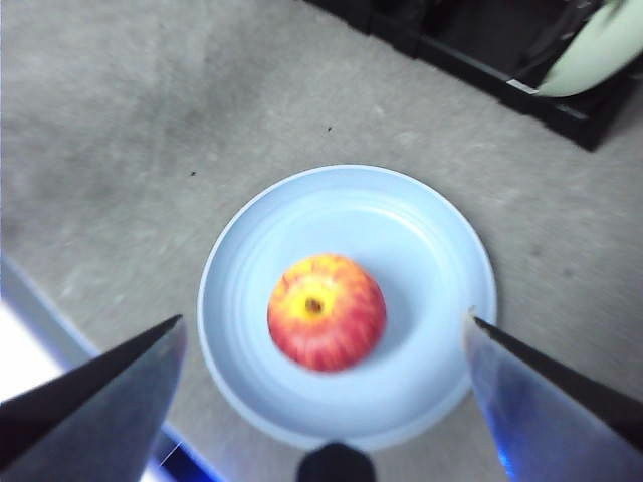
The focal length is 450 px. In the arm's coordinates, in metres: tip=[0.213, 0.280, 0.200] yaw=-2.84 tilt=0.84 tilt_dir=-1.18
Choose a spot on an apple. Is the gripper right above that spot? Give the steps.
Apple: at (327, 308)
Spot straight below the gripper: (352, 405)
Error right in the picture ≈ -0.012 m
Error up in the picture ≈ 0.043 m
Picture right, in the arm's axes = (cos(yaw), sin(yaw)) = (cos(-2.84), sin(-2.84)) = (-0.955, -0.297)
Picture up, in the arm's axes = (-sin(yaw), cos(yaw)) = (0.297, -0.955)
Move = error right · picture right + error up · picture up = -0.012 · (-0.955, -0.297) + 0.043 · (0.297, -0.955) = (0.024, -0.038) m
New position = tip + move = (0.213, 0.280) + (0.024, -0.038) = (0.237, 0.242) m
Length of the move = √(0.024² + (-0.038)²) = 0.045 m
Lined up (within 0.02 m)? 0.045 ≥ 0.02, so no
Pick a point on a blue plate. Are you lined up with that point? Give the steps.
Blue plate: at (376, 216)
Spot straight below the gripper: (352, 405)
Error right in the picture ≈ 0.020 m
Error up in the picture ≈ 0.136 m
Picture right, in the arm's axes = (cos(yaw), sin(yaw)) = (cos(-2.84), sin(-2.84)) = (-0.955, -0.297)
Picture up, in the arm's axes = (-sin(yaw), cos(yaw)) = (0.297, -0.955)
Move = error right · picture right + error up · picture up = 0.020 · (-0.955, -0.297) + 0.136 · (0.297, -0.955) = (0.021, -0.136) m
New position = tip + move = (0.213, 0.280) + (0.021, -0.136) = (0.234, 0.144) m
Length of the move = √(0.021² + (-0.136)²) = 0.138 m
Lined up (within 0.02 m)? 0.138 ≥ 0.02, so no
